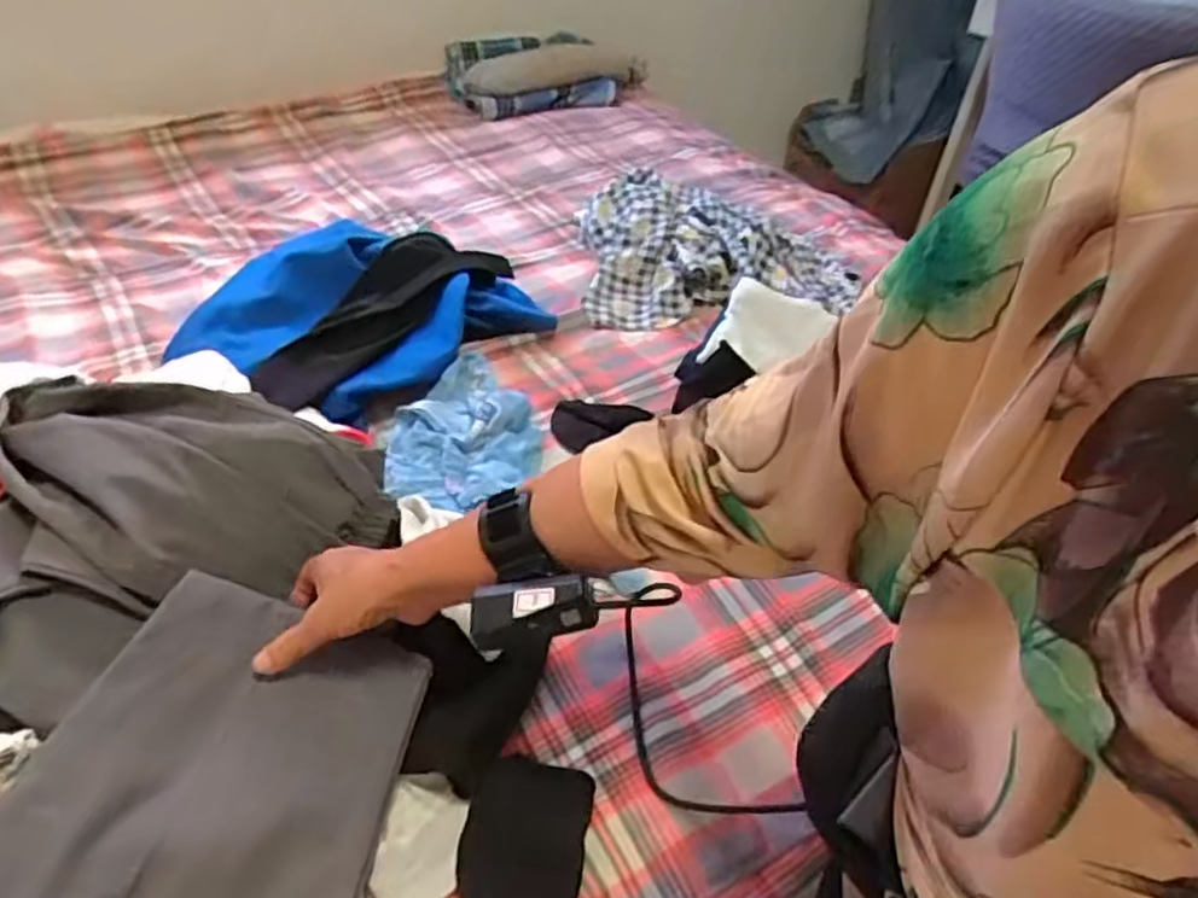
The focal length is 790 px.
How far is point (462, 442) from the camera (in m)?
0.750
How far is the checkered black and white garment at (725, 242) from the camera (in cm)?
103.9
